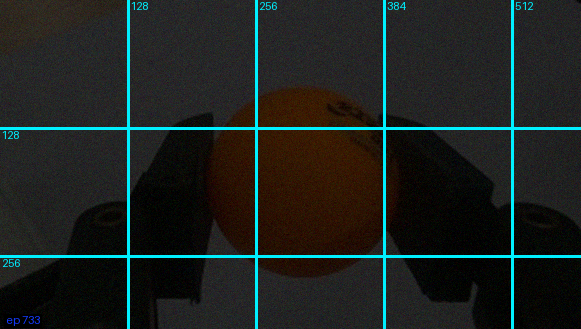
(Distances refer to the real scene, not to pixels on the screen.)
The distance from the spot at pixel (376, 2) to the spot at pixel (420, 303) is 278 mm.
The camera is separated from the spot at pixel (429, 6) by 418 mm.
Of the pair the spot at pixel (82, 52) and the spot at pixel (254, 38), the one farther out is the spot at pixel (254, 38).
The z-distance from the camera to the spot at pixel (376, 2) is 401 mm.
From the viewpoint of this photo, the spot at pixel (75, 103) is 268 mm away.
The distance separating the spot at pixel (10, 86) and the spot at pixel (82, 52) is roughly 55 mm.
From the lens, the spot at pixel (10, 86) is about 262 mm away.
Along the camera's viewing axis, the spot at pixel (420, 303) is 261 mm out.
